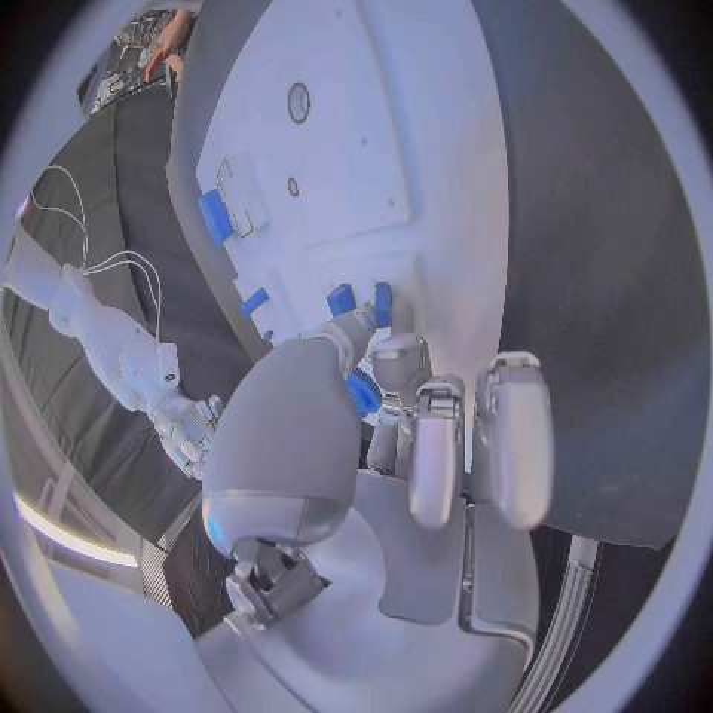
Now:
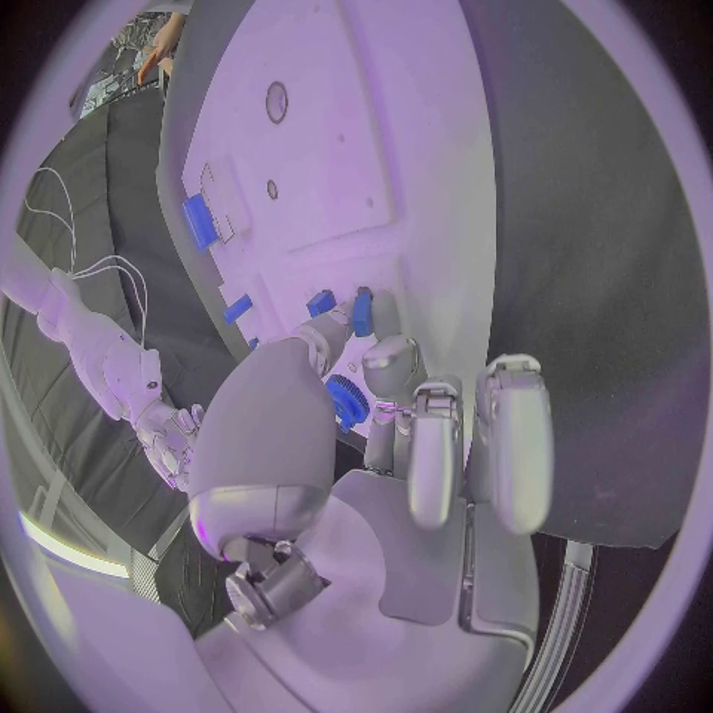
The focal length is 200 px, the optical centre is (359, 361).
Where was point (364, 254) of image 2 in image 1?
[383, 251]
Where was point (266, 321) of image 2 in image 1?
[282, 314]
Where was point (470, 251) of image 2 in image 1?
[484, 251]
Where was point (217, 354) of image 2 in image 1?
[229, 347]
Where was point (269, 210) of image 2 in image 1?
[289, 206]
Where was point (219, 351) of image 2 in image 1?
[230, 344]
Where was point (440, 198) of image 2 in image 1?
[456, 200]
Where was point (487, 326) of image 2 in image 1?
[499, 321]
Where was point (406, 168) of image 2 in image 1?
[424, 171]
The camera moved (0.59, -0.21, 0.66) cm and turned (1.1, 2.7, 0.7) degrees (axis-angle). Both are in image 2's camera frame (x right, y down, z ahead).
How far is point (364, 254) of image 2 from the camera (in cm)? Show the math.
In image 1: (383, 251)
Lens distortion: too large to triangulate
Depth by eye ≈ 11.9 cm
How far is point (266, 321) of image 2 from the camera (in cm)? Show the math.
In image 1: (282, 314)
Lens distortion: too large to triangulate
Depth by eye ≈ 24.1 cm
